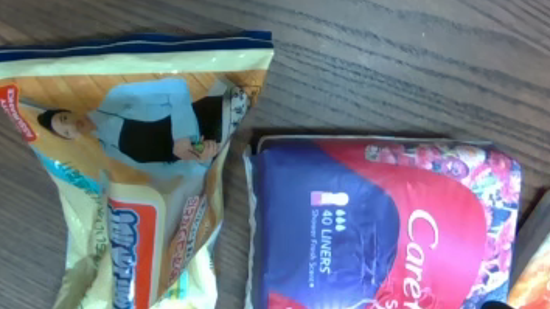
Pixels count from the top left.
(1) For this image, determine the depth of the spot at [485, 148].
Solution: 25.2 centimetres
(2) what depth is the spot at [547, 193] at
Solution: 30.2 centimetres
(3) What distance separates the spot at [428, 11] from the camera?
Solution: 28.2 centimetres
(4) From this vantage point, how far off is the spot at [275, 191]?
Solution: 23.5 centimetres
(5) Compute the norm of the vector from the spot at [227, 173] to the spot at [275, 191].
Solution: 5.8 centimetres
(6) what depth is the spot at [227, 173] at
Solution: 28.5 centimetres
